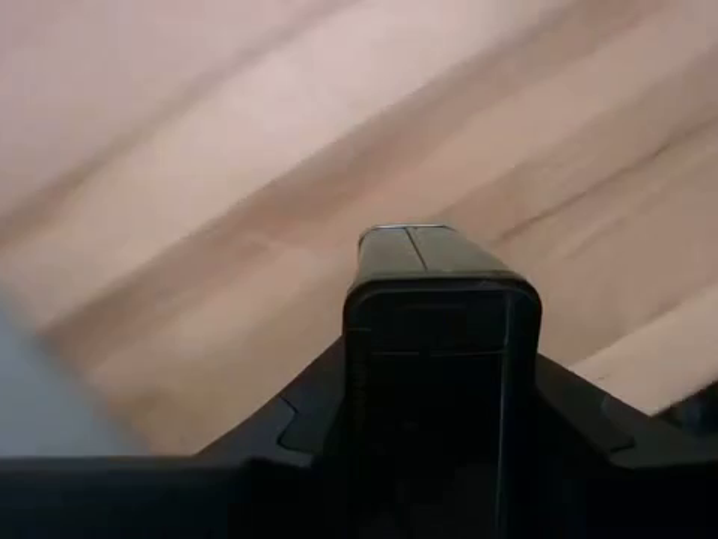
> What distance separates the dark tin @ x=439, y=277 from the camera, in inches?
3.0 inches.
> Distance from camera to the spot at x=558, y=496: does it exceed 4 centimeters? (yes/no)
Yes.
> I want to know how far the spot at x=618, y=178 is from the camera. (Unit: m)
0.200 meters.
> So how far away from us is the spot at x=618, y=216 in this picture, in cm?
20.3 centimeters.
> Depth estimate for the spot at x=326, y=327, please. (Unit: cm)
21.3 centimeters.
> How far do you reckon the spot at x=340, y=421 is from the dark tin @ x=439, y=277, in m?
0.026 meters.
